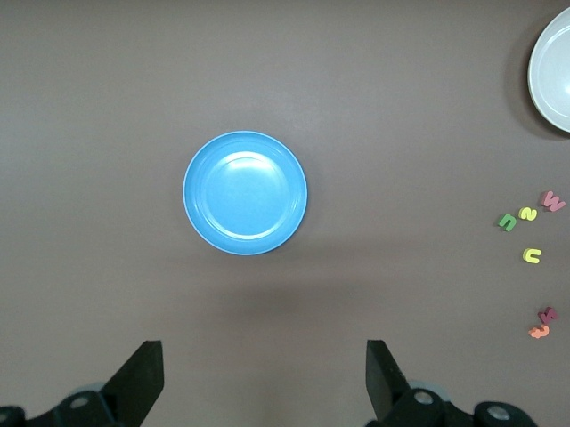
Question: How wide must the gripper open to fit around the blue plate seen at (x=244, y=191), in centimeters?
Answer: 19.5 cm

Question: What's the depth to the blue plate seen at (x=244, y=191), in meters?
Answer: 0.561 m

